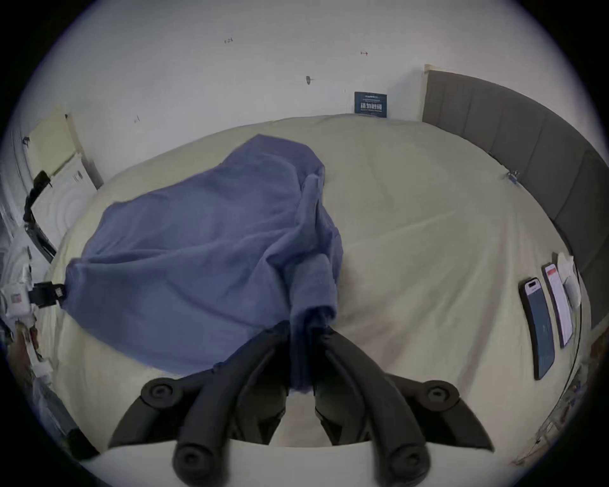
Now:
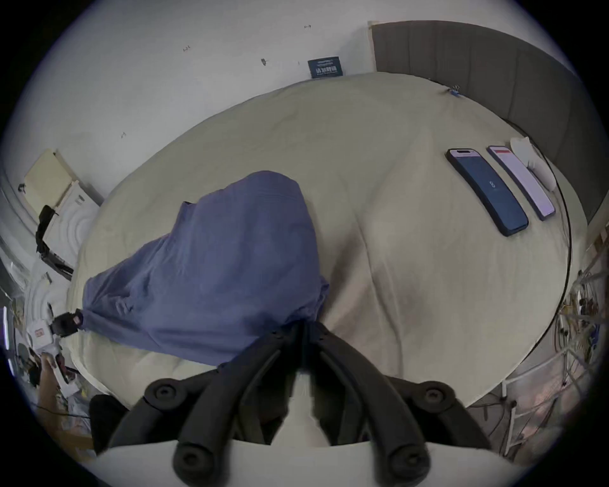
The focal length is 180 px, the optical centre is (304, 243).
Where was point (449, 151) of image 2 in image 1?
[524, 285]
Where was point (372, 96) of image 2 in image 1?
[445, 169]
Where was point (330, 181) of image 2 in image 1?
[431, 342]
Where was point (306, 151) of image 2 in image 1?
[396, 266]
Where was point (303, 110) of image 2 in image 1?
[370, 167]
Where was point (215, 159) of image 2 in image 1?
[242, 216]
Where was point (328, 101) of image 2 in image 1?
[397, 162]
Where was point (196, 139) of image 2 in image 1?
[214, 155]
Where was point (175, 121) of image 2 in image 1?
[195, 121]
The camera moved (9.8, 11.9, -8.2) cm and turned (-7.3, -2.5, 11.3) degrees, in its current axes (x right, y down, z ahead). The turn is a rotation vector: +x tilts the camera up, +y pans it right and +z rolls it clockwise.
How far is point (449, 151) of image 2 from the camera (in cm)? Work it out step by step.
Same point in image 1: (524, 285)
Lens distortion: too large to triangulate
Estimated depth ≈ 18.0 cm
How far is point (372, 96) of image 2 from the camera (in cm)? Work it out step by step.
Same point in image 1: (445, 169)
Lens distortion: too large to triangulate
Estimated depth ≈ 32.5 cm
